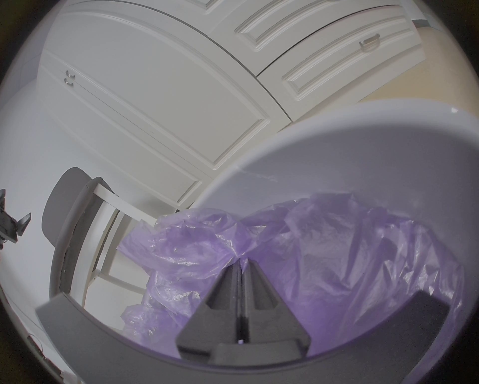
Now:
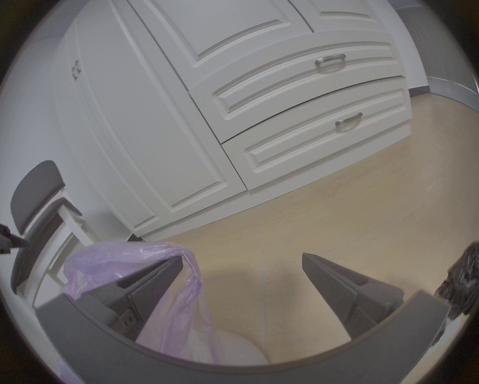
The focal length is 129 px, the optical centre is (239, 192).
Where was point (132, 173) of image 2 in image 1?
[164, 142]
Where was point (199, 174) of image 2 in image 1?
[239, 116]
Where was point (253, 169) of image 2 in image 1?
[295, 97]
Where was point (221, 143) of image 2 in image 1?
[256, 76]
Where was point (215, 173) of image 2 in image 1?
[255, 111]
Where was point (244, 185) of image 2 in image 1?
[288, 116]
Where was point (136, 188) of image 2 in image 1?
[172, 156]
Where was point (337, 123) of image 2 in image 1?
[360, 43]
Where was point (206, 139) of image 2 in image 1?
[239, 76]
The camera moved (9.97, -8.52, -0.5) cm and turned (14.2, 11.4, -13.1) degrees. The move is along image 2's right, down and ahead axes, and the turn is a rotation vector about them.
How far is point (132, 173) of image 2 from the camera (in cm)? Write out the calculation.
In image 1: (164, 142)
Lens distortion: too large to triangulate
Depth by eye ≈ 44.0 cm
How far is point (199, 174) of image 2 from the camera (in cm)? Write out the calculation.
In image 1: (239, 116)
Lens distortion: too large to triangulate
Depth by eye ≈ 43.1 cm
